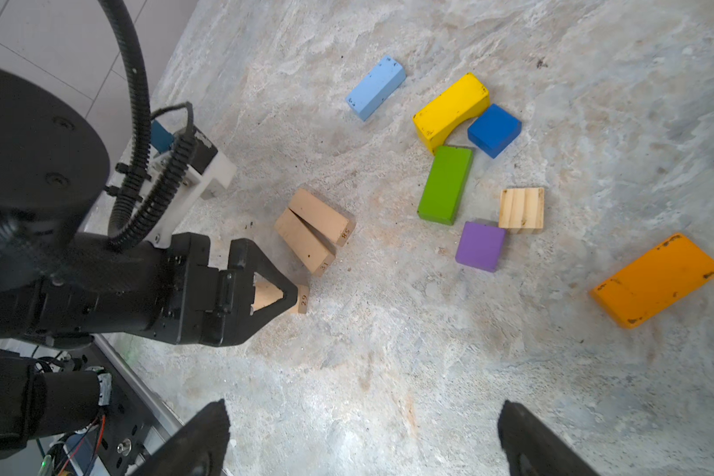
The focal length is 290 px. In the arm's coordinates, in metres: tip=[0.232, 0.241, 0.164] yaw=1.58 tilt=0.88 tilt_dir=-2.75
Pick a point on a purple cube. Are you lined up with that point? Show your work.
Purple cube: at (480, 244)
Spot straight below the gripper: (440, 385)
Error right in the picture ≈ 0.041 m
Error up in the picture ≈ 0.095 m
Picture right, in the arm's axes = (cos(yaw), sin(yaw)) = (cos(1.58), sin(1.58)) = (-0.009, 1.000)
Picture up, in the arm's axes = (-sin(yaw), cos(yaw)) = (-1.000, -0.009)
Move = error right * picture right + error up * picture up = 0.041 * (-0.009, 1.000) + 0.095 * (-1.000, -0.009) = (-0.095, 0.040) m
Target = tip + move = (0.232, 0.241) + (-0.095, 0.040) = (0.137, 0.281) m
Distance to move = sqrt((-0.095)^2 + 0.040^2) = 0.103 m
Lined up (within 0.02 m)? 0.103 >= 0.02, so no
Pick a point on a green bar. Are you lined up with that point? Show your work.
Green bar: at (451, 166)
Spot straight below the gripper: (440, 385)
Error right in the picture ≈ 0.026 m
Error up in the picture ≈ 0.162 m
Picture right, in the arm's axes = (cos(yaw), sin(yaw)) = (cos(1.58), sin(1.58)) = (-0.009, 1.000)
Picture up, in the arm's axes = (-sin(yaw), cos(yaw)) = (-1.000, -0.009)
Move = error right * picture right + error up * picture up = 0.026 * (-0.009, 1.000) + 0.162 * (-1.000, -0.009) = (-0.162, 0.025) m
Target = tip + move = (0.232, 0.241) + (-0.162, 0.025) = (0.070, 0.266) m
Distance to move = sqrt((-0.162)^2 + 0.025^2) = 0.164 m
Lined up (within 0.02 m)? 0.164 >= 0.02, so no
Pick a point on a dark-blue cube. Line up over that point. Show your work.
Dark-blue cube: at (495, 129)
Spot straight below the gripper: (440, 385)
Error right in the picture ≈ 0.064 m
Error up in the picture ≈ 0.184 m
Picture right, in the arm's axes = (cos(yaw), sin(yaw)) = (cos(1.58), sin(1.58)) = (-0.009, 1.000)
Picture up, in the arm's axes = (-sin(yaw), cos(yaw)) = (-1.000, -0.009)
Move = error right * picture right + error up * picture up = 0.064 * (-0.009, 1.000) + 0.184 * (-1.000, -0.009) = (-0.185, 0.062) m
Target = tip + move = (0.232, 0.241) + (-0.185, 0.062) = (0.047, 0.303) m
Distance to move = sqrt((-0.185)^2 + 0.062^2) = 0.195 m
Already lined up (within 0.02 m)? 0.195 >= 0.02, so no
